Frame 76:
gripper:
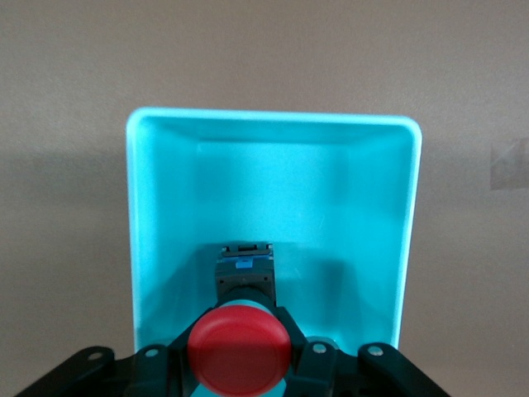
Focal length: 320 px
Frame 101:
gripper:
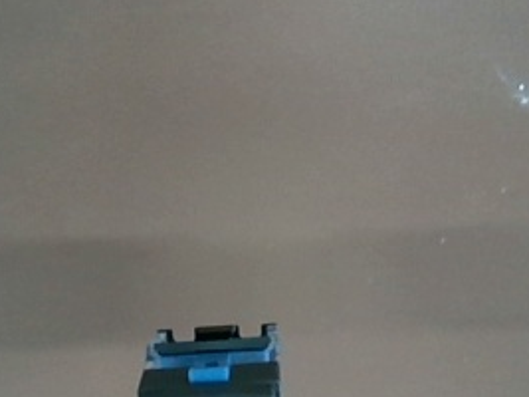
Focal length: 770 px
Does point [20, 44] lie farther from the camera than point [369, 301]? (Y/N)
N

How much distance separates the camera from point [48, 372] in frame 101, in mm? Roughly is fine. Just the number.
271

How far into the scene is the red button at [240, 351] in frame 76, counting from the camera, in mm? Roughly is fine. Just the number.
119

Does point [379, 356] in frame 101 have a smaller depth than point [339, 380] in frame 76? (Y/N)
N

